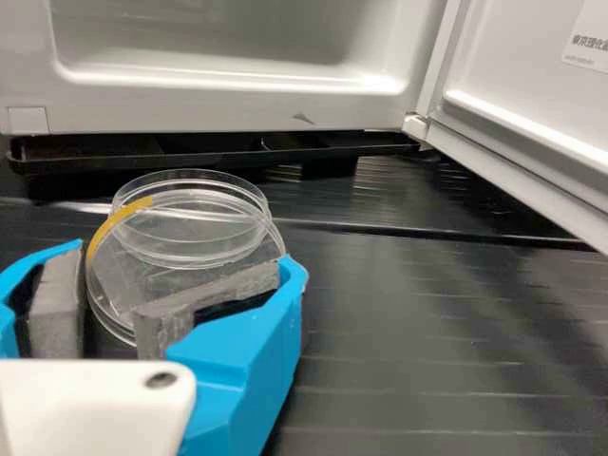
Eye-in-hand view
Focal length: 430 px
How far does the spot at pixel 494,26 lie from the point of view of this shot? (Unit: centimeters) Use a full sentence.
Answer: The estimated depth of the spot at pixel 494,26 from the camera is 28.9 cm.
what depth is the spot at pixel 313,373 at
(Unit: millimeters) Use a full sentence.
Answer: The estimated depth of the spot at pixel 313,373 from the camera is 186 mm.
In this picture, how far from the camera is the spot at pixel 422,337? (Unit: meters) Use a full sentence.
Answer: Along the camera's viewing axis, the spot at pixel 422,337 is 0.215 m out.
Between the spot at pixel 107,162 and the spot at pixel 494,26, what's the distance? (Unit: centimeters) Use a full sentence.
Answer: The spot at pixel 494,26 lies at a distance from the spot at pixel 107,162 of about 27.7 cm.
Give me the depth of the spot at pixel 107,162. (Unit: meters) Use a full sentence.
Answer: The spot at pixel 107,162 has a depth from the camera of 0.290 m.
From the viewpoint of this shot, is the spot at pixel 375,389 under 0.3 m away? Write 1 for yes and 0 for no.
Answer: 1
